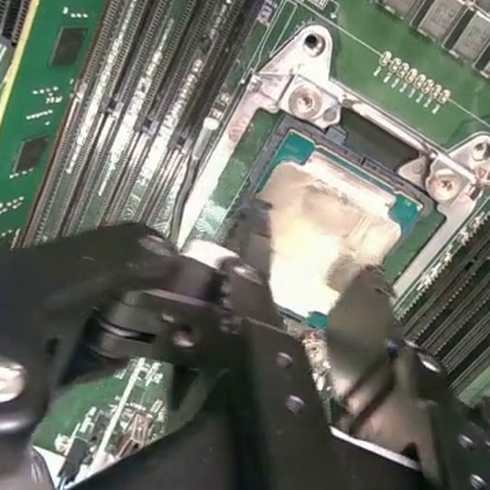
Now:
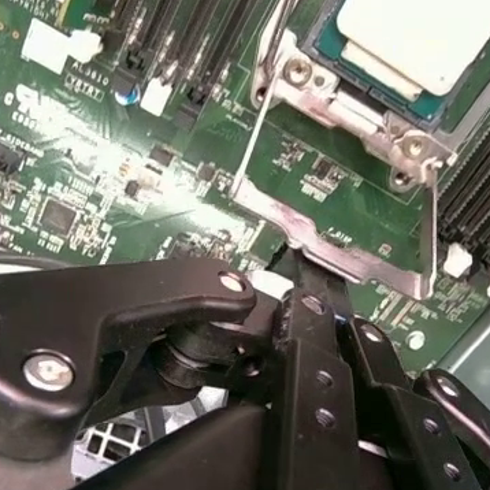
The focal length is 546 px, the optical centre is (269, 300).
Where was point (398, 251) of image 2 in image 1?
hidden
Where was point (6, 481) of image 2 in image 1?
on the gripper
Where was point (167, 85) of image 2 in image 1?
hidden
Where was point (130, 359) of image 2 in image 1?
on the gripper
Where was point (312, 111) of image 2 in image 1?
hidden
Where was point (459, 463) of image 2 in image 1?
on the gripper
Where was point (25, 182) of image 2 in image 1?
out of view
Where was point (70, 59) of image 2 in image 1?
out of view
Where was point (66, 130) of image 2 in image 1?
out of view
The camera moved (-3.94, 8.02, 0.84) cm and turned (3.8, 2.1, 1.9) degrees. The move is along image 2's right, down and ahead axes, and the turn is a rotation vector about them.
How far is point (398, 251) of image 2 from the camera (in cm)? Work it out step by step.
Same point in image 1: hidden, so can't triangulate
Estimated depth ≈ 20.6 cm
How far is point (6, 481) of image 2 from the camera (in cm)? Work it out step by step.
Same point in image 1: it moves with the camera, so can't triangulate
Estimated depth ≈ 6.4 cm
